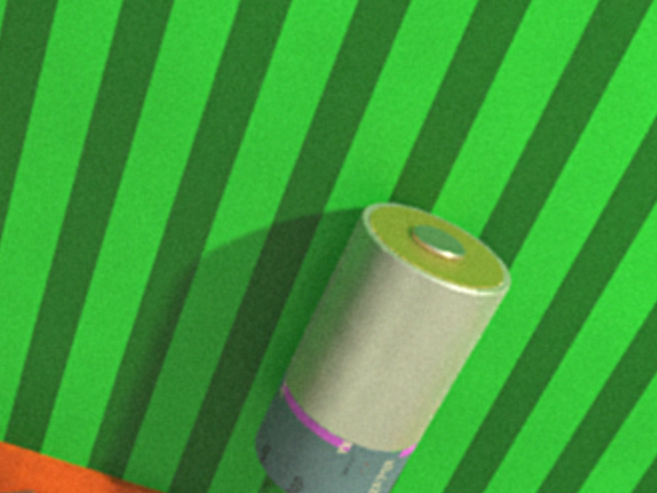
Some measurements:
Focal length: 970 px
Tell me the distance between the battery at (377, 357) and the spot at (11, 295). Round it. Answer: 4 in
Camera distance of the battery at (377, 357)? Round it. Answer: 8 in
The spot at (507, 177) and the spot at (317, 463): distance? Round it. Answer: 3 in
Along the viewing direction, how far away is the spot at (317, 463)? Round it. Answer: 8 in
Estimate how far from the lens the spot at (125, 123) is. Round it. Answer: 8 in
